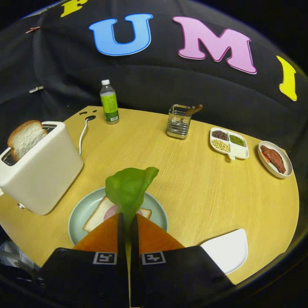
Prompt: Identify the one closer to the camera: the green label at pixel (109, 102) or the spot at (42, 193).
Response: the spot at (42, 193)

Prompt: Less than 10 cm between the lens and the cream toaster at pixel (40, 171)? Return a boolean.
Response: false

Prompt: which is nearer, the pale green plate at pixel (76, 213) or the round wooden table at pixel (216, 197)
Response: the pale green plate

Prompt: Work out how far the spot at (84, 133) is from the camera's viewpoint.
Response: 51.3 cm

